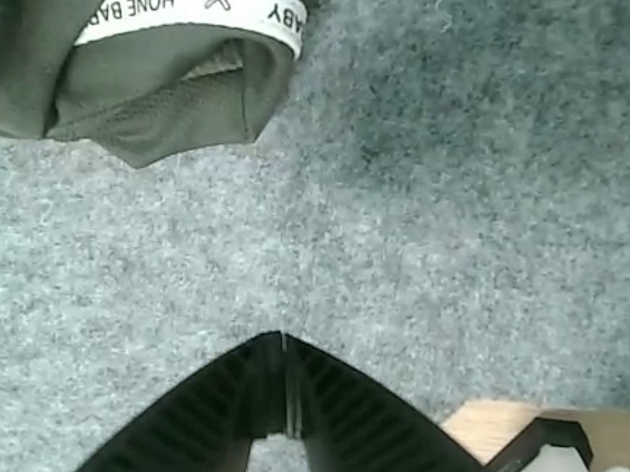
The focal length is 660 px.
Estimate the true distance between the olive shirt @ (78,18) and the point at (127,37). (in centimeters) Roughly 1.1 centimeters in a straight line.
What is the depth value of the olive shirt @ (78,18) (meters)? 0.140 meters, roughly.
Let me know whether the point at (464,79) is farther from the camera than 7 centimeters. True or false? True.
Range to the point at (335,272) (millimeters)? Its depth is about 176 millimeters.
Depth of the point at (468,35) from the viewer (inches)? I'd estimate 6.0 inches.
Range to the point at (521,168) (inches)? I'd estimate 6.4 inches.
